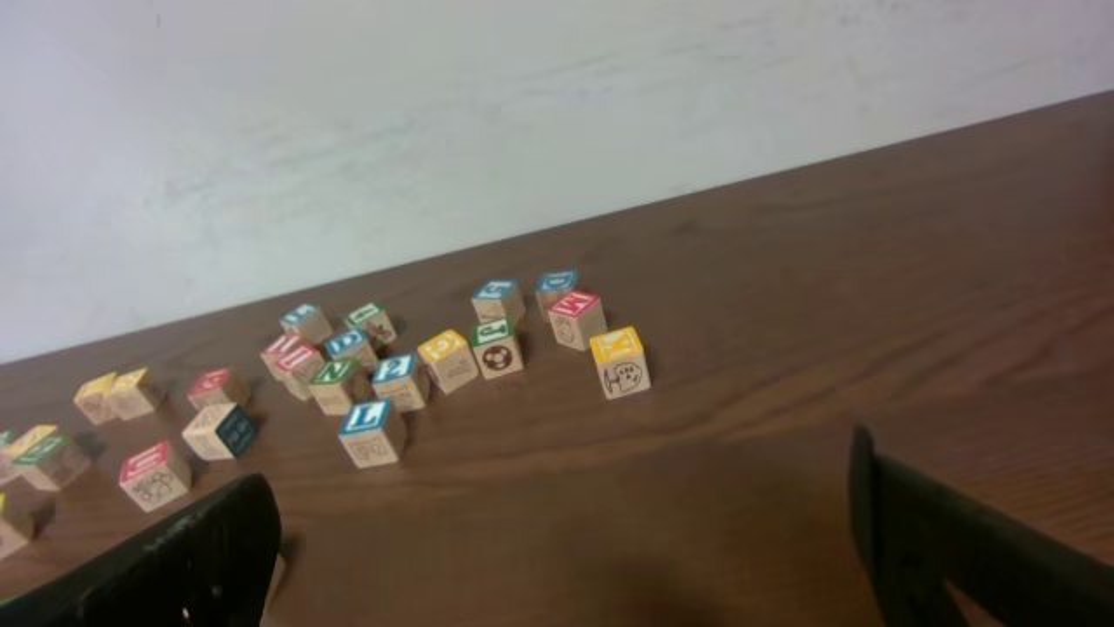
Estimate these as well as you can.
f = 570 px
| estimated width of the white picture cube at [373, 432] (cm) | 4 |
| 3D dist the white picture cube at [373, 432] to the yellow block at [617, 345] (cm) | 16 |
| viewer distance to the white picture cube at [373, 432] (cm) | 35 |
